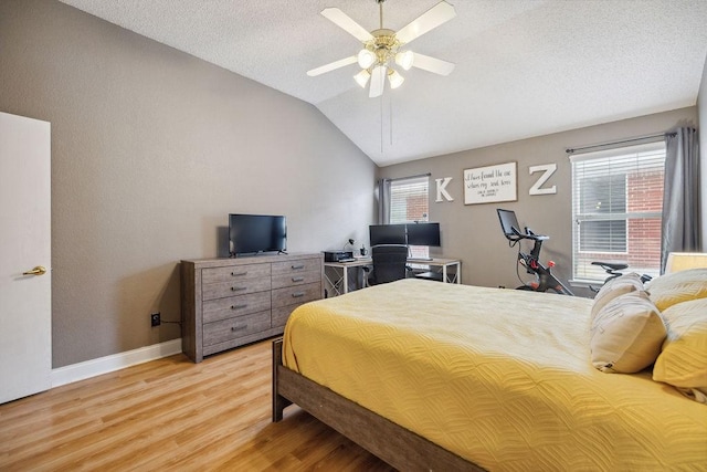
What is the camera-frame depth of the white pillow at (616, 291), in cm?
154.6
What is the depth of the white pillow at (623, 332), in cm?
98.7
